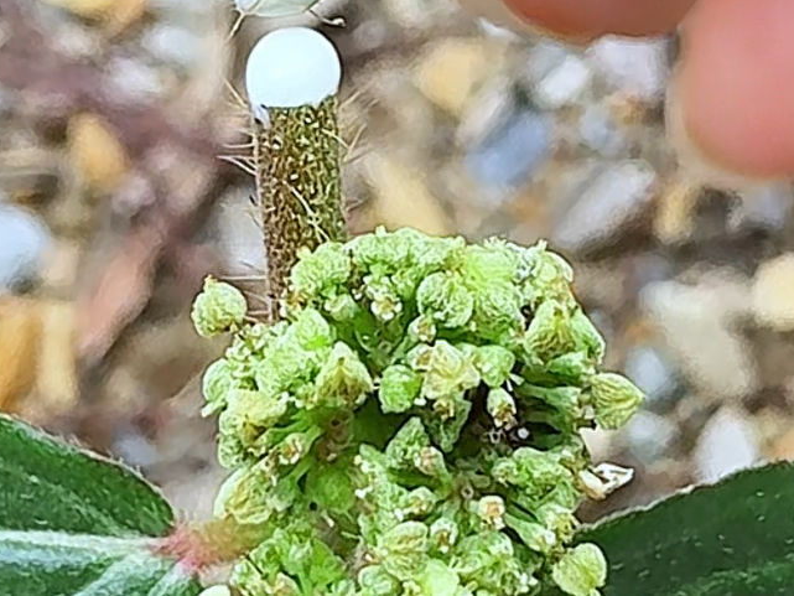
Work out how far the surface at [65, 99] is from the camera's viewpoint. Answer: approximately 237 millimeters
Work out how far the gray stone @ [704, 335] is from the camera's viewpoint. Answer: approximately 219 millimeters
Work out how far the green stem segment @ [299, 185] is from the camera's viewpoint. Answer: approximately 102 millimeters
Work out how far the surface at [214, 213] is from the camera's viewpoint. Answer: approximately 232 millimeters
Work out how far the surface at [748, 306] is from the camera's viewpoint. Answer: approximately 220 millimeters
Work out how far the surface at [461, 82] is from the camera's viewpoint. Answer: approximately 237 millimeters
